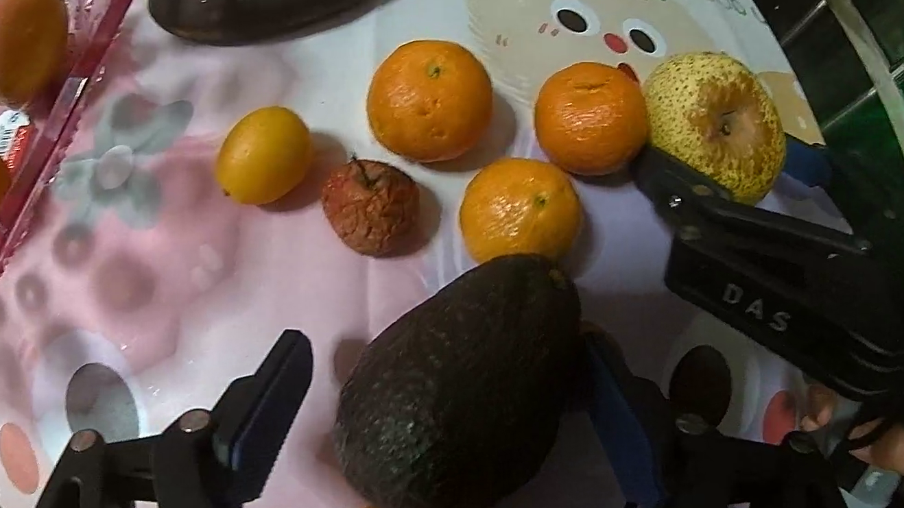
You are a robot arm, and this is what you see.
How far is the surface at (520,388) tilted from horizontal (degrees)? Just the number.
16
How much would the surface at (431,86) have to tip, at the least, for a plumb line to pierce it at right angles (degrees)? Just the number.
15
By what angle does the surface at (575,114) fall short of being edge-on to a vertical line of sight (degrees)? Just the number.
53
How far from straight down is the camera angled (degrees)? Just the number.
17
